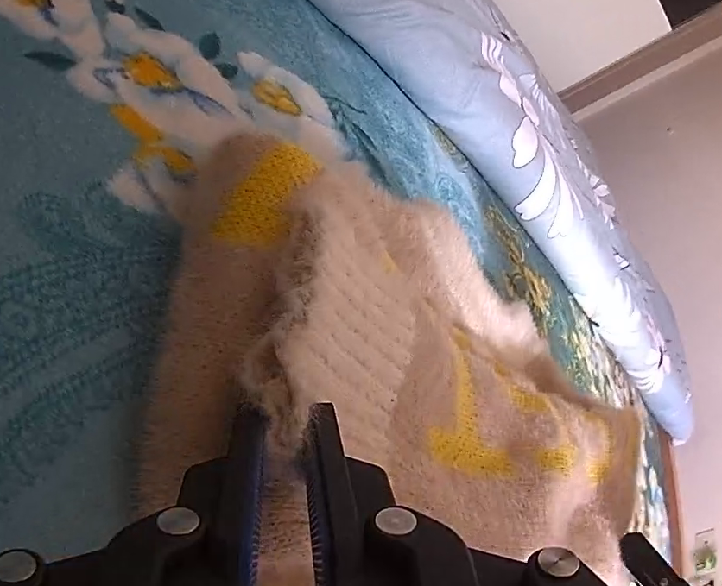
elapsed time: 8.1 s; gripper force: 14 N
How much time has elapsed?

8.1 s

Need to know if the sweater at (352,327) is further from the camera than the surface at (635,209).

nope

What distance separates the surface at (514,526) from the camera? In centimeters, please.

17.8 cm

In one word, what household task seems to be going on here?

Folding

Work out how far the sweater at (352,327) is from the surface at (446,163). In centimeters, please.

29.4 cm

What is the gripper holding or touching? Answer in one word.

Sweater

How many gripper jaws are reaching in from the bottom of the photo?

Two jaws

